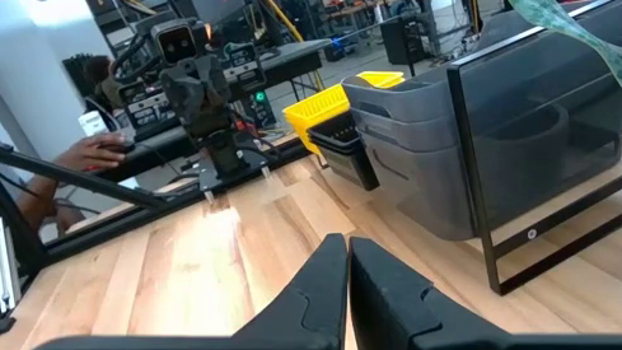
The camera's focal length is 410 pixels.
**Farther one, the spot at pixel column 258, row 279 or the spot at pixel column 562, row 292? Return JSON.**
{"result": "spot at pixel column 258, row 279"}

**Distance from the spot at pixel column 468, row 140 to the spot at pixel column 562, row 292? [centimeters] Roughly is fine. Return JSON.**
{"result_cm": 14}

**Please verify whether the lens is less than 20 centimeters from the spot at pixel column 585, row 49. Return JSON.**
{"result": false}

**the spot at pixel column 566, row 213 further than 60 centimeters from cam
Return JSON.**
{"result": false}

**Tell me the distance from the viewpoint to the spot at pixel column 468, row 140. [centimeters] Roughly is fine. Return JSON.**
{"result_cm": 26}

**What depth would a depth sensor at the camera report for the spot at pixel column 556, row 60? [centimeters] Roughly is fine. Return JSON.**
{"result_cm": 27}

